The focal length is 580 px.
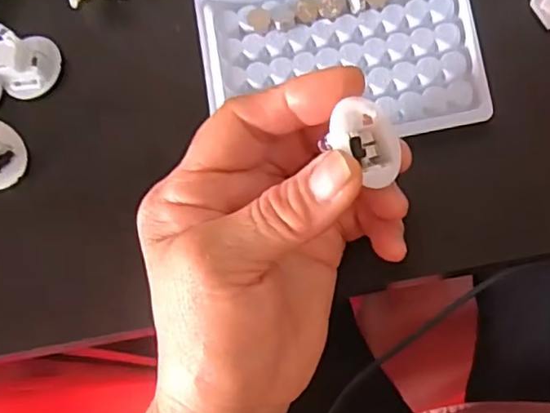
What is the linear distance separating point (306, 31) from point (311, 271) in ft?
0.414

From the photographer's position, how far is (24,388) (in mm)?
731

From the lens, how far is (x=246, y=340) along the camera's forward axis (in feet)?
0.690

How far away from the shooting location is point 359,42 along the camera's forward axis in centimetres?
30.0

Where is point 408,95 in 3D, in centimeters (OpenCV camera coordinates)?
(6.5, -5.1, 28.4)

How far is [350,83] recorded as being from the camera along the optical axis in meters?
0.217

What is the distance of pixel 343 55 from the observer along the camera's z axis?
300 millimetres

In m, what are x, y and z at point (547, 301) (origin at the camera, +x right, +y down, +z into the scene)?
(0.208, 0.071, 0.410)

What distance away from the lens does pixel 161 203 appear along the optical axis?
231 millimetres

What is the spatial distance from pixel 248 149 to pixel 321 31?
0.336 feet

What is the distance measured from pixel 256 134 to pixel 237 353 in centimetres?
8.2

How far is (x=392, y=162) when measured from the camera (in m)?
0.224

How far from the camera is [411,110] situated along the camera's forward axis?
282mm

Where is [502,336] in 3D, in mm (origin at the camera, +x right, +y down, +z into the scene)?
(182, 103, 432)

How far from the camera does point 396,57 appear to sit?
0.960ft
